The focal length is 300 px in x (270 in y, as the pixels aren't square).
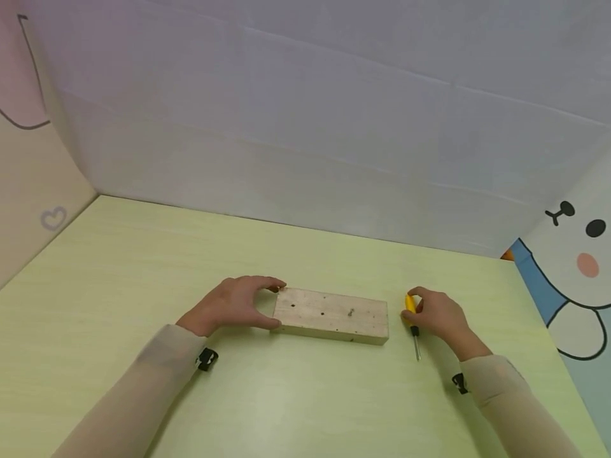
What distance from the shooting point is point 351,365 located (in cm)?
48.3

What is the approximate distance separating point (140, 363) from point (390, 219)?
51.5cm

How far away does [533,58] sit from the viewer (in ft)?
1.355

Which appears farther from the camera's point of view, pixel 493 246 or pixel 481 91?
pixel 493 246

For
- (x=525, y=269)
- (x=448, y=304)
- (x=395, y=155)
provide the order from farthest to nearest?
(x=525, y=269) → (x=395, y=155) → (x=448, y=304)

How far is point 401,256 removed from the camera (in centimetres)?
68.1

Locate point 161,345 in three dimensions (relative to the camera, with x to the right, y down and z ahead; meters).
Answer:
(-0.173, 0.157, 0.389)

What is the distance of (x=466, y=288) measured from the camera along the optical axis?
631 mm

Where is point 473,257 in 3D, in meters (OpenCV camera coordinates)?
(0.418, 0.079, 0.716)

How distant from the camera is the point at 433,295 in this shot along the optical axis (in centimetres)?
51.1

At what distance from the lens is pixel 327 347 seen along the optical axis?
507 mm

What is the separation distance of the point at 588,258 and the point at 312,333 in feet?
1.736

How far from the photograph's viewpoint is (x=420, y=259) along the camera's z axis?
2.235ft

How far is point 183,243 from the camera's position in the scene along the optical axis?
0.628 m

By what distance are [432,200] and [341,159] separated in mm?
222

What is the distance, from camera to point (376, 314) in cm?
53.1

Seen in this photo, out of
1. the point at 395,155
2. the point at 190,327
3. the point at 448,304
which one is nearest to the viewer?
the point at 190,327

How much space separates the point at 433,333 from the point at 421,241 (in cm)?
27.4

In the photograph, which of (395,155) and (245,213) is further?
(245,213)

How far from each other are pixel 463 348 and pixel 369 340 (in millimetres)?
152

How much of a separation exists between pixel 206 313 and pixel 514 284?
0.652m

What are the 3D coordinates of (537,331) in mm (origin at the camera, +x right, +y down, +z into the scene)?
(463, 228, 563)

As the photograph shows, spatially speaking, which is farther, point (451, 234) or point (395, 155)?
point (451, 234)
